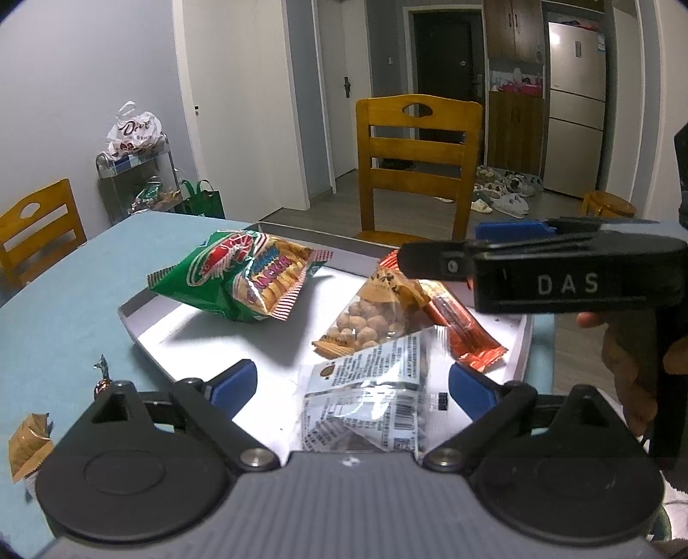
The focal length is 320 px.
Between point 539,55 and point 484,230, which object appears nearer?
point 484,230

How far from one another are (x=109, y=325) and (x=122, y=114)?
123.0 centimetres

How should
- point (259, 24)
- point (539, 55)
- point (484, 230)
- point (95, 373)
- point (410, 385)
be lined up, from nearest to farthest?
point (410, 385), point (484, 230), point (95, 373), point (259, 24), point (539, 55)

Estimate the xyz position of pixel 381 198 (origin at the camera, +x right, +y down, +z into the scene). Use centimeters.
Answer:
(27.7, -76.1, 270.2)

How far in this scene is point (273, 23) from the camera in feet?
5.543

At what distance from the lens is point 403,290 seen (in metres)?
0.213

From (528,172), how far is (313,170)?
2289 millimetres

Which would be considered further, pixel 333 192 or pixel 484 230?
pixel 333 192

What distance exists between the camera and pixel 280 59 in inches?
73.00

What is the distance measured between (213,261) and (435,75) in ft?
13.783

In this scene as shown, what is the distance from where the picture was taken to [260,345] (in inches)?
9.52

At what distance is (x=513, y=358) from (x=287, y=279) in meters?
0.178

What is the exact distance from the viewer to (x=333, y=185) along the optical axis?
2.819 m

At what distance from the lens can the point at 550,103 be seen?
225.6 centimetres

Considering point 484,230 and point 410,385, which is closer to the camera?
point 410,385

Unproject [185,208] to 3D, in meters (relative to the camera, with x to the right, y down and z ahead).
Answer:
(-0.858, -0.405, 1.485)

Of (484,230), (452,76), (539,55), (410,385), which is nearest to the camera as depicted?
(410,385)

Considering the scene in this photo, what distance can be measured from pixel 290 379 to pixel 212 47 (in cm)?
218.0

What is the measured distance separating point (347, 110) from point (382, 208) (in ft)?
4.649

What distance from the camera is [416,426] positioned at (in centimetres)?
14.0

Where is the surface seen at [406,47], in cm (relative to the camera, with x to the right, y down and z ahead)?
(70.9, -296.0, 310.5)

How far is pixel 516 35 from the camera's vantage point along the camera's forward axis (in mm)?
2246

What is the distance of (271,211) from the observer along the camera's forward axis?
2518 millimetres
